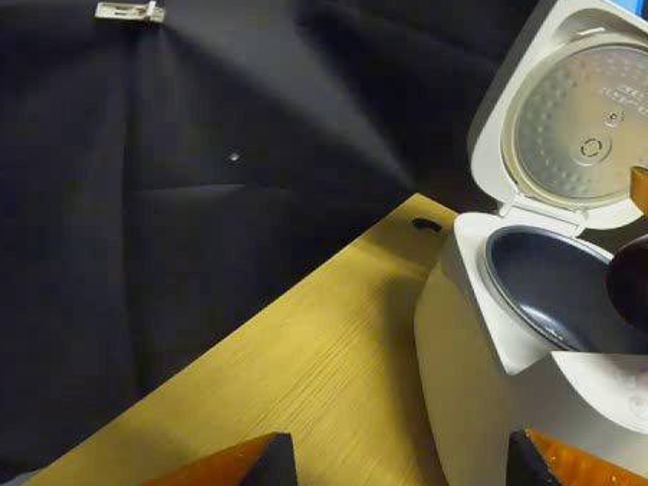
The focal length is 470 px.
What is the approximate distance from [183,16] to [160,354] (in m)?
0.658

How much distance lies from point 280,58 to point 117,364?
0.647m

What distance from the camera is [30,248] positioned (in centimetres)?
55.2

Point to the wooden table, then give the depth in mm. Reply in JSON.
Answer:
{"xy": [335, 384], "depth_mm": 388}

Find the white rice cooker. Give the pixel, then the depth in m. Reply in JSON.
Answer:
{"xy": [474, 390], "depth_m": 0.282}

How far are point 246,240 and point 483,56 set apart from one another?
0.507 meters

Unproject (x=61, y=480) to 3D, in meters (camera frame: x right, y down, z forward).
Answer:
(-0.184, 0.174, 0.231)

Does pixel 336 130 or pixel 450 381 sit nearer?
pixel 450 381

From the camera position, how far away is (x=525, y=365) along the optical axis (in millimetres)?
255

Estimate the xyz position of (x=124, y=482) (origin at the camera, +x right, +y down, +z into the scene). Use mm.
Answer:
(-141, 177, 249)

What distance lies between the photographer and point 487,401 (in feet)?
0.857

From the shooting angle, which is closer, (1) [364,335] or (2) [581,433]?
(2) [581,433]

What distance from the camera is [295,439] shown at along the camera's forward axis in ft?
1.068

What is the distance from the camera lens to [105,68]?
0.510 metres

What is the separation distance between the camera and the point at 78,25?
437mm

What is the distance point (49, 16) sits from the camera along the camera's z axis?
1.304 feet

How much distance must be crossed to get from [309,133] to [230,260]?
0.289m

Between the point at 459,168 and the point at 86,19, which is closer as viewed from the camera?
the point at 86,19

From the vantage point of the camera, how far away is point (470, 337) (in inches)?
12.00

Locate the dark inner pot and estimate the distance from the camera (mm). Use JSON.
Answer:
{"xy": [551, 283], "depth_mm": 445}
